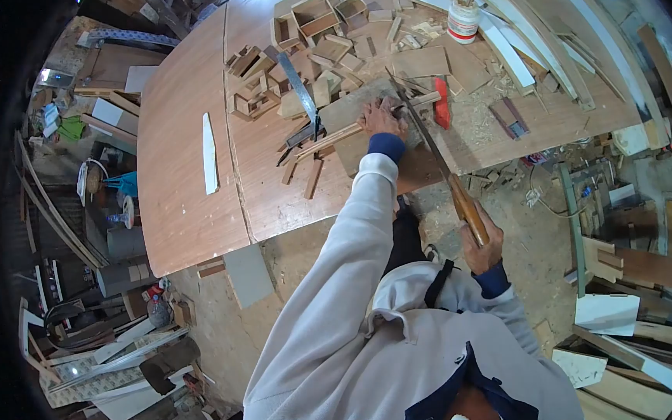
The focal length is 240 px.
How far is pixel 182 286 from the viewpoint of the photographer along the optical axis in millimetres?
2049

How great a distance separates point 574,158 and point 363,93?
141.1cm

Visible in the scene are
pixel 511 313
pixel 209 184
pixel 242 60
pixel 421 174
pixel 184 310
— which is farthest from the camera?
pixel 184 310

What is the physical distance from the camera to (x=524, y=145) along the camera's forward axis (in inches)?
16.44

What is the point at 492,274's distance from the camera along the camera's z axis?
0.326 m

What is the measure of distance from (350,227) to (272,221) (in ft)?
1.197

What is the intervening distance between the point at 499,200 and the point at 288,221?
3.656 ft

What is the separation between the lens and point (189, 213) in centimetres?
78.5

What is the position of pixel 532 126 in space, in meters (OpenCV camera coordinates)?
(0.465, -0.211, 0.405)

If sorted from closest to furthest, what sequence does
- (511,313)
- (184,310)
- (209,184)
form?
(511,313), (209,184), (184,310)

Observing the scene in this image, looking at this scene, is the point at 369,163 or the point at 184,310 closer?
the point at 369,163

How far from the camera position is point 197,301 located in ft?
6.356

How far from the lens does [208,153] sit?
2.395 ft

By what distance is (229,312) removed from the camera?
1772 millimetres

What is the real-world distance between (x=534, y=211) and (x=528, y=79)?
98.4 centimetres

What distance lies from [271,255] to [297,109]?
1.188 metres

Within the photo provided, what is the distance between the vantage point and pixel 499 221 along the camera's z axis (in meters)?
1.090

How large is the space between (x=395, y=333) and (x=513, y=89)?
605 millimetres

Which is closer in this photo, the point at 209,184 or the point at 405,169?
the point at 405,169

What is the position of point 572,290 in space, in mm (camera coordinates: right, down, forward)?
(1530, 518, 907)

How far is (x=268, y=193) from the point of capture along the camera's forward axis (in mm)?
650

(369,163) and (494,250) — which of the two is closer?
(494,250)

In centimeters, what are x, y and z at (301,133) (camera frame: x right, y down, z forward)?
(-9.0, -19.3, 58.6)
